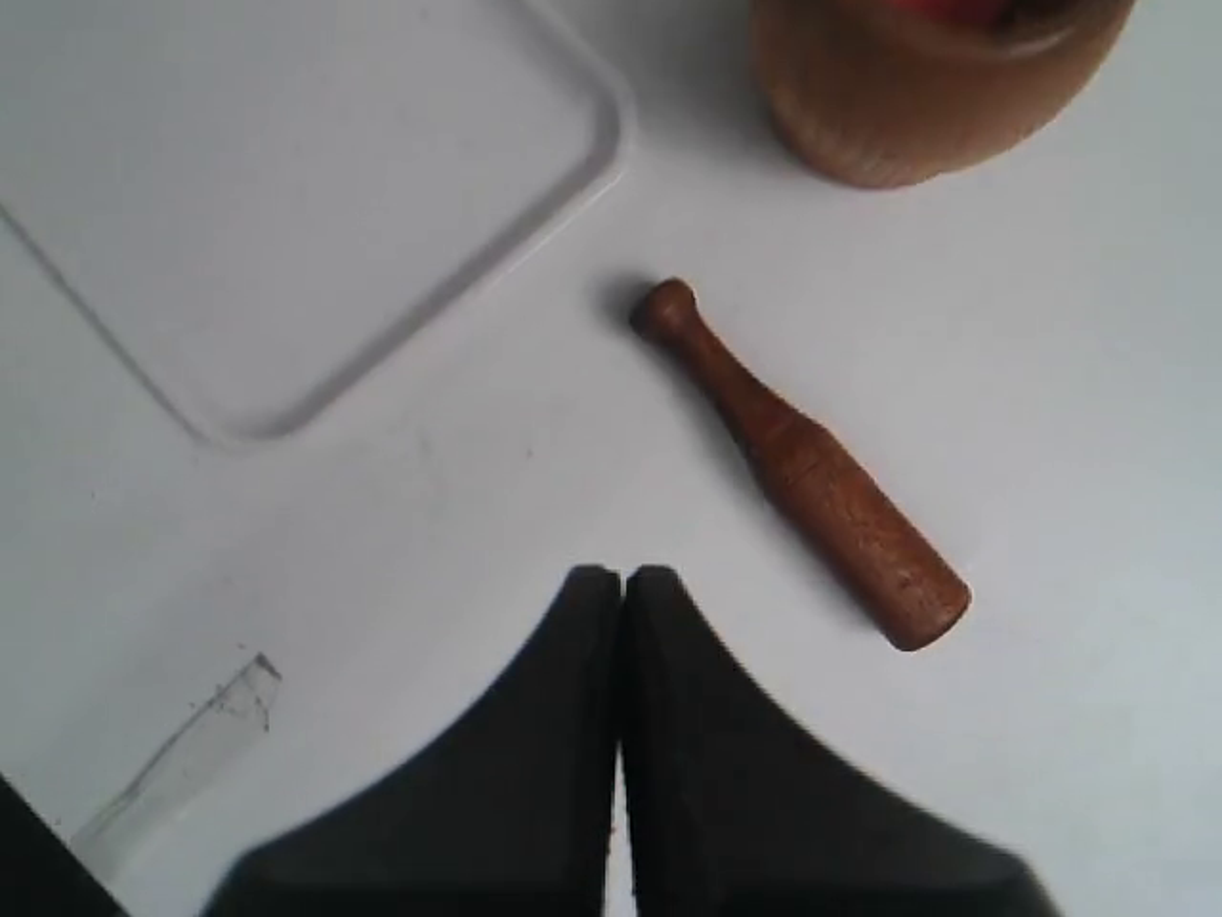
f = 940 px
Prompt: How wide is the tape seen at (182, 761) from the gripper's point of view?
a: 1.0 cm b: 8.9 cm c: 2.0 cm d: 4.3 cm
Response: c: 2.0 cm

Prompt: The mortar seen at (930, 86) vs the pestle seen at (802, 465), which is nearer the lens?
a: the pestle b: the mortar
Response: b: the mortar

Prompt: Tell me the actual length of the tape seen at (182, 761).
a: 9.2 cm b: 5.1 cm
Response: a: 9.2 cm

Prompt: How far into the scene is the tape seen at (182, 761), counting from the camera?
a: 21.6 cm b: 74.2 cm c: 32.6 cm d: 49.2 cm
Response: c: 32.6 cm

